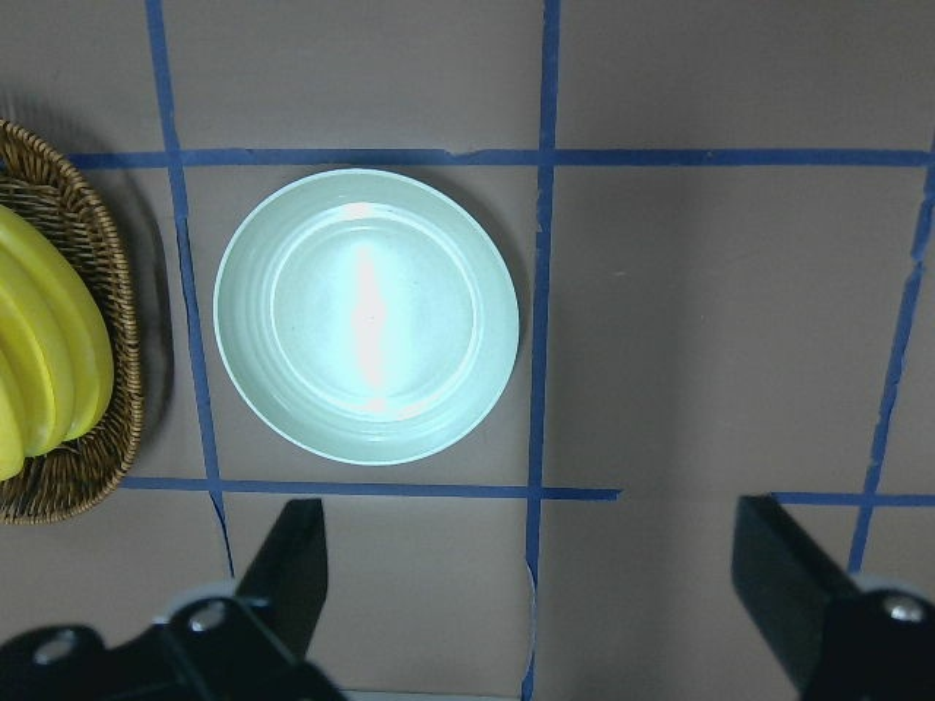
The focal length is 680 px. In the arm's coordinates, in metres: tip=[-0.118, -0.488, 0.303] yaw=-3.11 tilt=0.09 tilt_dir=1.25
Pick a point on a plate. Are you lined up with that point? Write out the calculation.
Plate: at (368, 314)
Spot straight below the gripper: (519, 276)
Gap right in the image ≈ -0.100 m
Gap up in the image ≈ -0.023 m
Image right, in the arm's axes = (cos(yaw), sin(yaw)) = (cos(-3.11), sin(-3.11)) = (-1.000, -0.032)
Image up, in the arm's axes = (-sin(yaw), cos(yaw)) = (0.032, -1.000)
Move = gap right · image right + gap up · image up = -0.100 · (-1.000, -0.032) + (-0.023) · (0.032, -1.000) = (0.099, 0.026) m
Target = tip + move = (-0.118, -0.488) + (0.099, 0.026) = (-0.019, -0.462) m
Length of the move = √(0.099² + 0.026²) = 0.102 m
Lined up (within 0.02 m)? 0.102 ≥ 0.02, so no
